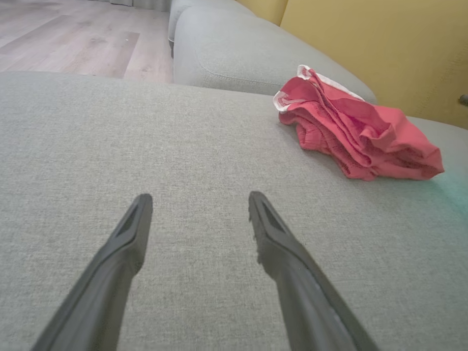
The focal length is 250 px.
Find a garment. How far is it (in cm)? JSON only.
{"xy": [358, 131], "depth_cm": 26.1}
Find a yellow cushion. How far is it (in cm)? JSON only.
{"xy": [426, 39], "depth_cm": 63.1}
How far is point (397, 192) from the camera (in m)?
0.26
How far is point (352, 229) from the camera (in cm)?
21.3
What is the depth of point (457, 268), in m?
0.20
